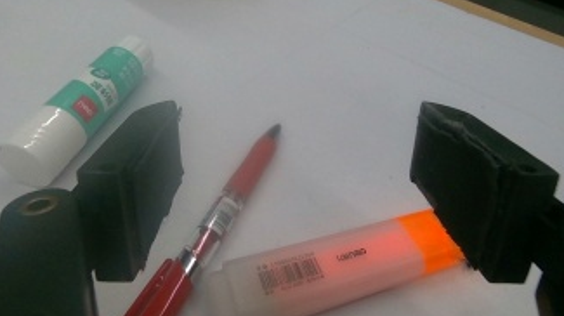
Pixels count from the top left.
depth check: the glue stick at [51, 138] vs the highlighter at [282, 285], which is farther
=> The glue stick.
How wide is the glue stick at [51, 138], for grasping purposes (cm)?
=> 2.4 cm.
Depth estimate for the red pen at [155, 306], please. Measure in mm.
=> 128 mm.
